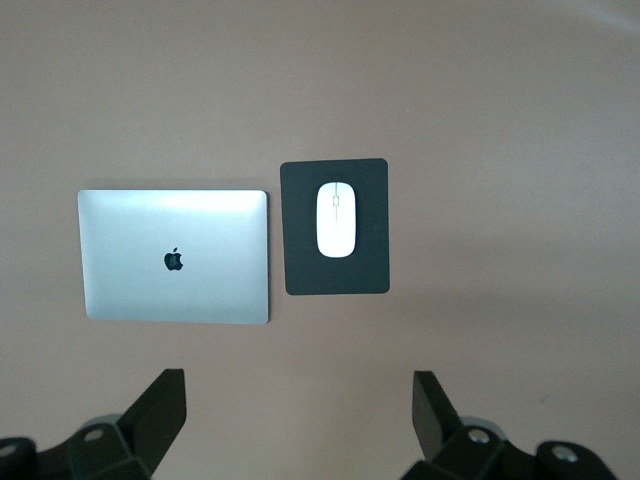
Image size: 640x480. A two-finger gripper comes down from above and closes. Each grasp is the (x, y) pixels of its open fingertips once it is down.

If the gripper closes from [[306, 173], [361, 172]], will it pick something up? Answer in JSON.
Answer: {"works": false, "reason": "misses"}

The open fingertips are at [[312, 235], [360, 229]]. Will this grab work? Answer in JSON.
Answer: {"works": true}

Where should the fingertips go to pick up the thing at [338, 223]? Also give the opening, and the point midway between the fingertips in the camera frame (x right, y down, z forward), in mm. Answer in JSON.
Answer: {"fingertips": [[310, 219], [361, 220]], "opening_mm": 78, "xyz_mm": [20, -38, 598]}

